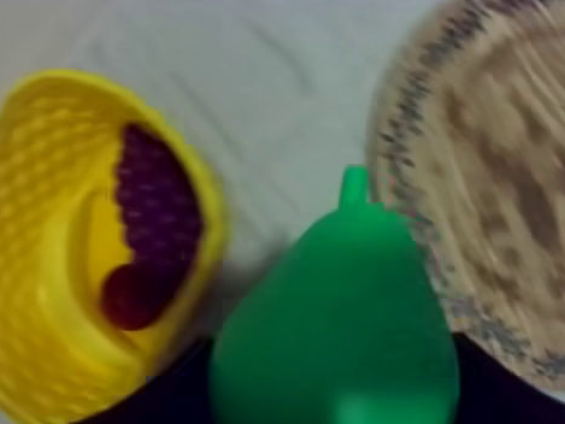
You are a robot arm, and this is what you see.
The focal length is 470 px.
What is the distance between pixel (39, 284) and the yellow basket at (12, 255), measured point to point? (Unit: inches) About 1.3 in apart.
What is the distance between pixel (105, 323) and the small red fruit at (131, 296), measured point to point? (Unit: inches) About 2.2 in apart.
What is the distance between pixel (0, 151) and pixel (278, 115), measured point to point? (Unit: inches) About 8.2 in apart.
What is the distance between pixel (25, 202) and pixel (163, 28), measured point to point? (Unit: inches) About 7.2 in apart.
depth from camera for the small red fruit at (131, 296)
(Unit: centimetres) About 30.6 cm.
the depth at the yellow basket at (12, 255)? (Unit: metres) About 0.336 m.
